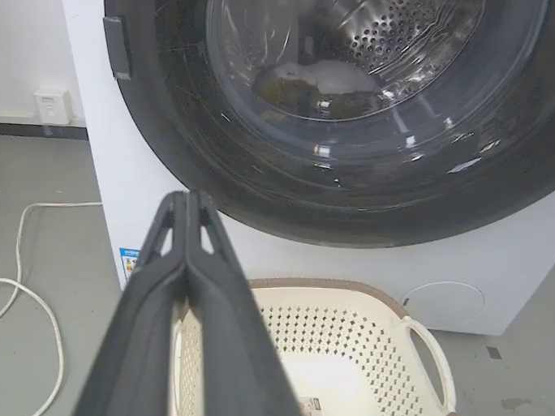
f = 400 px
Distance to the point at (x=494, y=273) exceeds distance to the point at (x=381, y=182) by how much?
about 136 millimetres
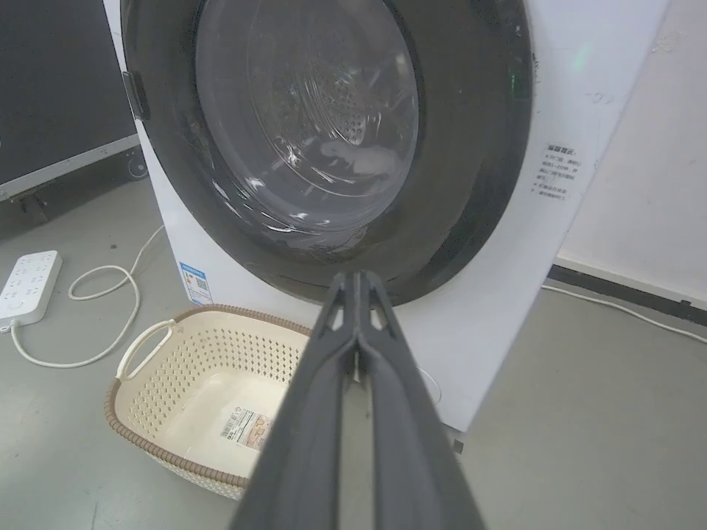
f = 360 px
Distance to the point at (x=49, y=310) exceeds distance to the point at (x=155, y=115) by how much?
about 307 millimetres
